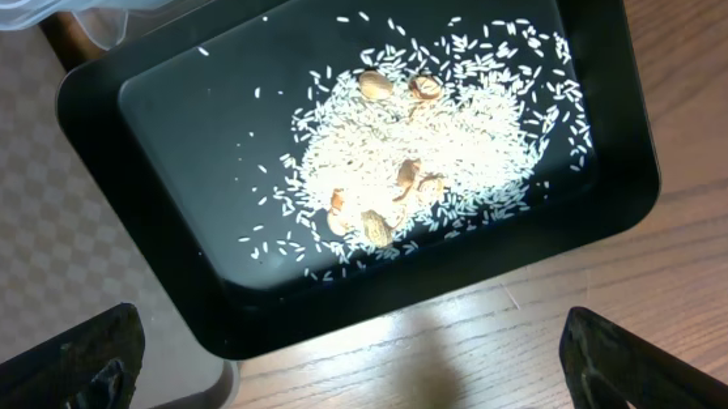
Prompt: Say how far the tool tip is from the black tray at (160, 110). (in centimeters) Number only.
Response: 20.4

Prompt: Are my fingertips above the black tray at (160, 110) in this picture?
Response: no

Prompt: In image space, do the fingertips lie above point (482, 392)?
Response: yes

